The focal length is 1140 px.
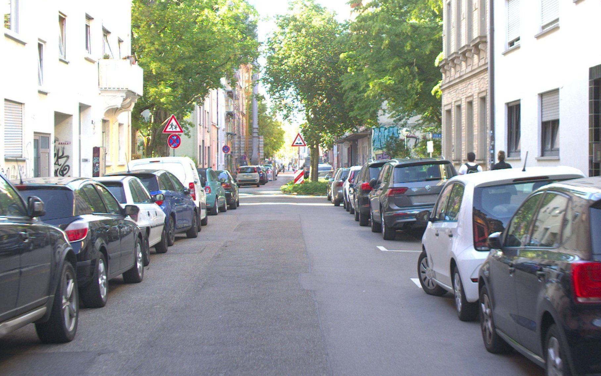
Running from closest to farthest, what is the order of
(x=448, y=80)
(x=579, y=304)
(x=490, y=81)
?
(x=579, y=304) < (x=490, y=81) < (x=448, y=80)

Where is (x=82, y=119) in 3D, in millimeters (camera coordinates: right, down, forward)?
(-6436, -2003, 33432)

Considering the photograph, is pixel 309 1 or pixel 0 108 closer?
pixel 0 108

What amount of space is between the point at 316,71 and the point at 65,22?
92.9ft

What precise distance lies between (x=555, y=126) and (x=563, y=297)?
1905 centimetres

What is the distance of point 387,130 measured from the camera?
77008mm

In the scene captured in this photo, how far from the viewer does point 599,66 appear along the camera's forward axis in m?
21.2

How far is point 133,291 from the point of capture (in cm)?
1406

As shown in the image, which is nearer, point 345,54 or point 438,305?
point 438,305

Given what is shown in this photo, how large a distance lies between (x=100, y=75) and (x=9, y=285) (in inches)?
1136

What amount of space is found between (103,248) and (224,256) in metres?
6.61

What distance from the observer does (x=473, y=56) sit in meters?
35.6

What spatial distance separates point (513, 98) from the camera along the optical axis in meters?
29.8

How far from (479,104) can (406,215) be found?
535 inches

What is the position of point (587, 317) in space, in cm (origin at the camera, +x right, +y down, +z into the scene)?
(168, 75, 666)

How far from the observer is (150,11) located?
51.2m

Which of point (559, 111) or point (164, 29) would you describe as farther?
point (164, 29)

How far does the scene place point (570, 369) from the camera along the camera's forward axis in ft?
22.8

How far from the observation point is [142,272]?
1486cm

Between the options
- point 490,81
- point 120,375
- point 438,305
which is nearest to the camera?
point 120,375

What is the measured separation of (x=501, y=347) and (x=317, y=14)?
51619 mm

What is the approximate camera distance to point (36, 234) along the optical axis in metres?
8.65

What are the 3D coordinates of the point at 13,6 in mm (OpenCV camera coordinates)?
(-6279, -3937, 24812)
